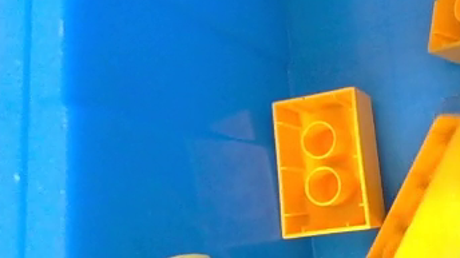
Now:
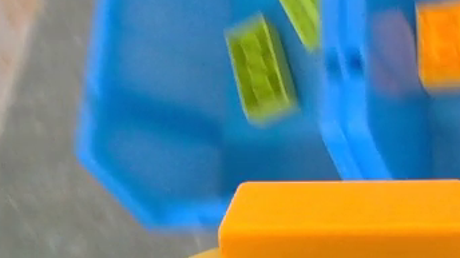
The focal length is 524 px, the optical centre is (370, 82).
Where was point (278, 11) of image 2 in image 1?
hidden
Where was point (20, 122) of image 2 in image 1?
out of view
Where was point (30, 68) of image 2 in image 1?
out of view
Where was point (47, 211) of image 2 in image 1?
out of view
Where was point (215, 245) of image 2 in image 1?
out of view
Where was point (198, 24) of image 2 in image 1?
out of view
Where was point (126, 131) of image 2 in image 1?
out of view
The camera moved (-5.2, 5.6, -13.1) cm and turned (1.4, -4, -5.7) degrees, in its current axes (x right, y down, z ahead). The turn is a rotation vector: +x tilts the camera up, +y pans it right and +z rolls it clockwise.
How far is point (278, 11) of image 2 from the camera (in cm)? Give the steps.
Match in image 1: hidden, so can't triangulate
Estimated depth ~ 38.7 cm
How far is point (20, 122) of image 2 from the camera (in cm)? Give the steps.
Match in image 1: out of view, so can't triangulate
Estimated depth ~ 45.3 cm
